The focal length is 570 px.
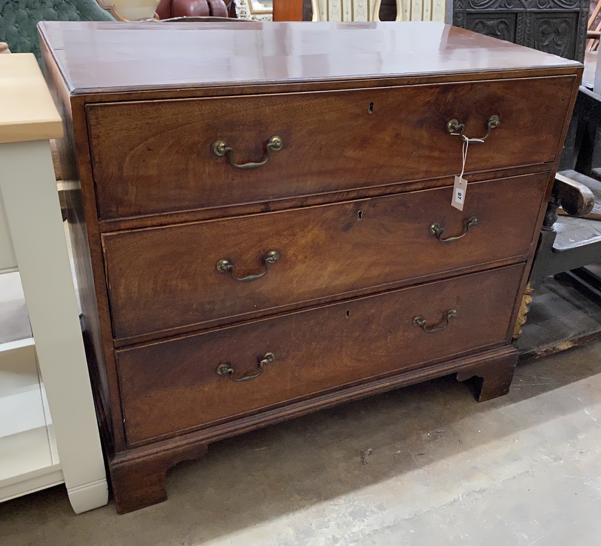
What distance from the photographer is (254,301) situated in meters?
1.02

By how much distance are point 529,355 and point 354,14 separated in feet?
5.90

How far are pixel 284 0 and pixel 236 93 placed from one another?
140cm

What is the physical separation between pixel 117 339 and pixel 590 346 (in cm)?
134

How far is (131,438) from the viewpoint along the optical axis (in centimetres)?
104

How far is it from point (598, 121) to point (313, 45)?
0.87 meters

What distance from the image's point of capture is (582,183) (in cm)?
166

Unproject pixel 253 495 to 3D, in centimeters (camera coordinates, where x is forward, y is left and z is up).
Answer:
(117, 10, -45)

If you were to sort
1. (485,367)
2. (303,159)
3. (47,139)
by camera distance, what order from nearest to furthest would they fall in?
1. (47,139)
2. (303,159)
3. (485,367)

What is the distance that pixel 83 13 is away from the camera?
2.28 meters

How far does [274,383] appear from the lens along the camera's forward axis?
1.14 meters

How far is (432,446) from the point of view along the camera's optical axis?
1302 mm

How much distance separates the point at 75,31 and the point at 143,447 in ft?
2.68

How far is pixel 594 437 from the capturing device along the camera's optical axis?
1.34 metres

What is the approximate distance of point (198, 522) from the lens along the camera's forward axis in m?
1.11

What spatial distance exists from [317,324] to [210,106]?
48 centimetres

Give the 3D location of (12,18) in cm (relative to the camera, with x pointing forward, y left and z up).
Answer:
(214, 108, 95)

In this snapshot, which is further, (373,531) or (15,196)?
(373,531)

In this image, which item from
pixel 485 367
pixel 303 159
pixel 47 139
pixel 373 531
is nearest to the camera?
pixel 47 139

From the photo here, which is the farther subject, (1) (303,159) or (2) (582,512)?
(2) (582,512)

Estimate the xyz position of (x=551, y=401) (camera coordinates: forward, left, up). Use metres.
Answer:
(1.44, -0.63, -0.32)

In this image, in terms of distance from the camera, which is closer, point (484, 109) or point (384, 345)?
point (484, 109)

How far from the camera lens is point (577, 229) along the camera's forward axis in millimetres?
1460
